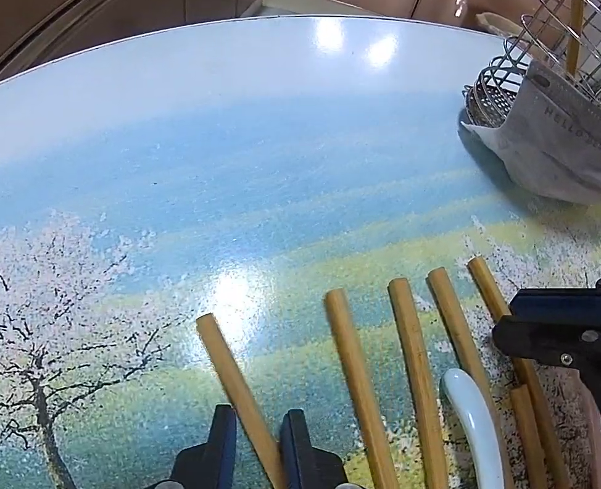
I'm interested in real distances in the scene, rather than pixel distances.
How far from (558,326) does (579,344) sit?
0.041ft

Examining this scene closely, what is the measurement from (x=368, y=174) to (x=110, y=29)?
1.374 feet

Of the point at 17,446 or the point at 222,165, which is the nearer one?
the point at 17,446

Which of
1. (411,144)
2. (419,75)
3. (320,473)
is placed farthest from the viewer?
(419,75)

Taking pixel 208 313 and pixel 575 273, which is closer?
pixel 208 313

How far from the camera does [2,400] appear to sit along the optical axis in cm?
10.0

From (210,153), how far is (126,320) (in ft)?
0.278

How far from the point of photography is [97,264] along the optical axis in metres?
0.134

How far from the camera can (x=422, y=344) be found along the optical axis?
0.140 m

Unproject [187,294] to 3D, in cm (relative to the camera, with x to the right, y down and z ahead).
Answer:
(-4.2, 1.8, 13.5)

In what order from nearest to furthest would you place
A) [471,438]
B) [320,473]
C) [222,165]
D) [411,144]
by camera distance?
[320,473] → [471,438] → [222,165] → [411,144]

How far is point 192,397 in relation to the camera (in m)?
0.117

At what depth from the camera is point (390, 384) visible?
133 millimetres

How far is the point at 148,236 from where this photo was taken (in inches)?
5.64

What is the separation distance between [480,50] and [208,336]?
1.105 feet

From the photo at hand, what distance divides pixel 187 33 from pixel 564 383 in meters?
0.299

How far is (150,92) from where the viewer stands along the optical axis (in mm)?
184

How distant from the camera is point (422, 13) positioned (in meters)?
0.978

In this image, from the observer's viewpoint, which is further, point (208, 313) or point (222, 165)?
point (222, 165)

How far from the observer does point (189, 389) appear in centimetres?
11.9

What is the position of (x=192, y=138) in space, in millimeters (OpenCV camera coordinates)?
(-50, -52, 172)

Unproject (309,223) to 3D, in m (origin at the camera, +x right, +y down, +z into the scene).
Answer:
(0.004, -0.009, 0.160)

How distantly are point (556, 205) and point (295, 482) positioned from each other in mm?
231
